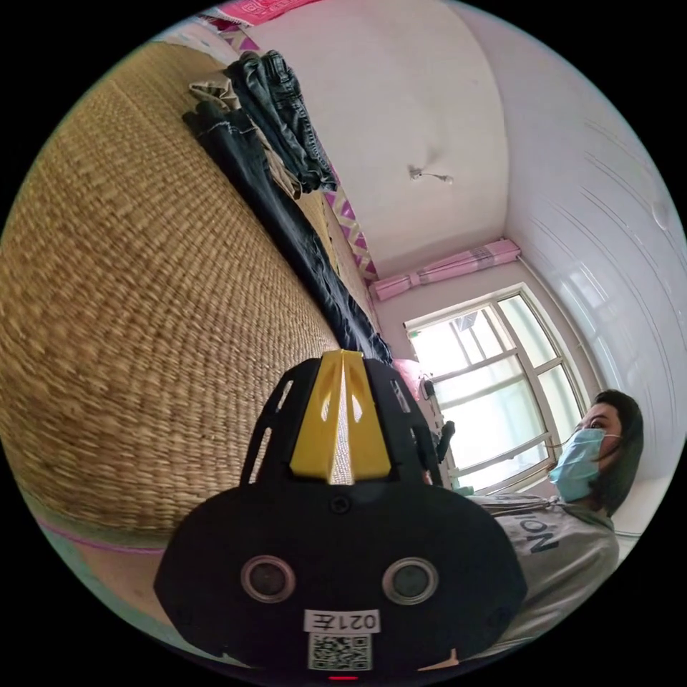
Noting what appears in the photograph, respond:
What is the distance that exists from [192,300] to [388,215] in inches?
91.34

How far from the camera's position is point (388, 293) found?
2.388 metres

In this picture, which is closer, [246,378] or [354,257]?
[246,378]

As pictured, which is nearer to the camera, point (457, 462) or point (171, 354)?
point (171, 354)

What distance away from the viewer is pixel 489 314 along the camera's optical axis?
6.840 ft

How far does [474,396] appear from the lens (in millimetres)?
1791

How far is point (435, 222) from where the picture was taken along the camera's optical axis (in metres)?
1.937

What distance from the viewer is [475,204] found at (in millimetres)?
1696

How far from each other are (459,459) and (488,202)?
2893 millimetres

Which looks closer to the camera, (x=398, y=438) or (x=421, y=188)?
(x=398, y=438)

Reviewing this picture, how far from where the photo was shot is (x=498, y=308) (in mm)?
2008

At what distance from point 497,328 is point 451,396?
101.6cm

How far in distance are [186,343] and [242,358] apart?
0.047 m

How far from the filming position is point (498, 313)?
198.7cm

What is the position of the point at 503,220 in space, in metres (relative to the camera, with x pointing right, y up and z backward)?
(2.126, 1.715, -1.847)

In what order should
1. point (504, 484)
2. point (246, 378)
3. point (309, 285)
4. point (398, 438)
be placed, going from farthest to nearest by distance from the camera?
point (504, 484) → point (309, 285) → point (246, 378) → point (398, 438)

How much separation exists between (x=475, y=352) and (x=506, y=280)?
41.97 inches

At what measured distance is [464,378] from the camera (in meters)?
1.904

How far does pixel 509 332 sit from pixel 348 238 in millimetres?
2120

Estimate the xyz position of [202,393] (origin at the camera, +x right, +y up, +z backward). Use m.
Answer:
(-0.079, -0.025, -0.095)

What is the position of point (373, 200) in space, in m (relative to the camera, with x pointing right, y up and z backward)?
(0.298, 1.499, -1.701)

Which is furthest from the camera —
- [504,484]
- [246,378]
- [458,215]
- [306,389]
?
[458,215]

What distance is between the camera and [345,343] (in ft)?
1.430
